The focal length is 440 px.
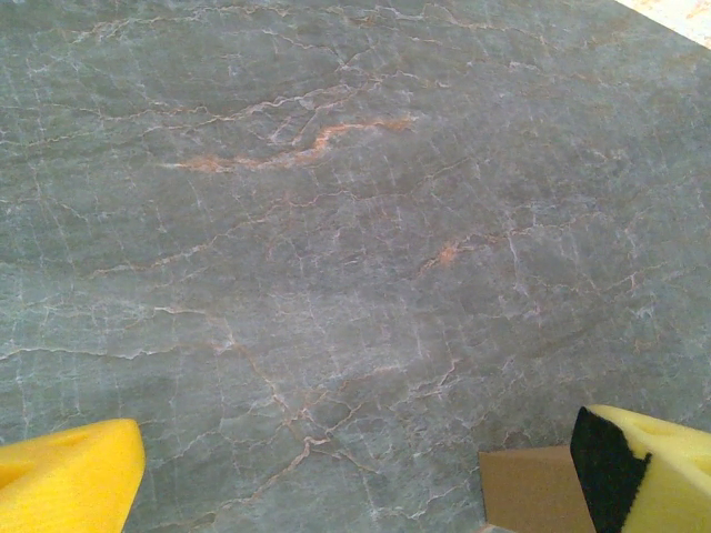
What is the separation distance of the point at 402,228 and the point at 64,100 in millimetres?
203

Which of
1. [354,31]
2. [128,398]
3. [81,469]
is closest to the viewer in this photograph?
[81,469]

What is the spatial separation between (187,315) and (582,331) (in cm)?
28.8

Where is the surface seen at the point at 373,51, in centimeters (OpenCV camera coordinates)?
(1.8, -16.0, 32.2)

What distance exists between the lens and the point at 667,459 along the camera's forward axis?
0.068 metres

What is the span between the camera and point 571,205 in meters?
0.370

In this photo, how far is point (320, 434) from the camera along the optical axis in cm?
23.3

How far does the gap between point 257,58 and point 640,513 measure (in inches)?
11.47

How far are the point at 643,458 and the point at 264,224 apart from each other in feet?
0.694

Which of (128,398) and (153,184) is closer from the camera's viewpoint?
(128,398)

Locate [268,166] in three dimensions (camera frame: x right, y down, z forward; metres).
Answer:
(-0.049, -0.061, 0.262)

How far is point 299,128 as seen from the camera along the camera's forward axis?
0.278 metres

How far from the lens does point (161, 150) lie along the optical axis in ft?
0.780

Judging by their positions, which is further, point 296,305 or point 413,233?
point 413,233

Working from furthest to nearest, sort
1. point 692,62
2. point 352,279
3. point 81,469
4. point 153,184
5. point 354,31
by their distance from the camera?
point 692,62 → point 354,31 → point 352,279 → point 153,184 → point 81,469

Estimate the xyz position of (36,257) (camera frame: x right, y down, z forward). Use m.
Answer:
(-0.146, -0.005, 0.201)

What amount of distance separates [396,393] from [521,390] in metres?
0.098

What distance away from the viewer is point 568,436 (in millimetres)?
302

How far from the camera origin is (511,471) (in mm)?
240

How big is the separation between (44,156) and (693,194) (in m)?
0.571

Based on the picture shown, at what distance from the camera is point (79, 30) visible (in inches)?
9.30

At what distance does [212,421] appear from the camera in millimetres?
213

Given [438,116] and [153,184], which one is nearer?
[153,184]
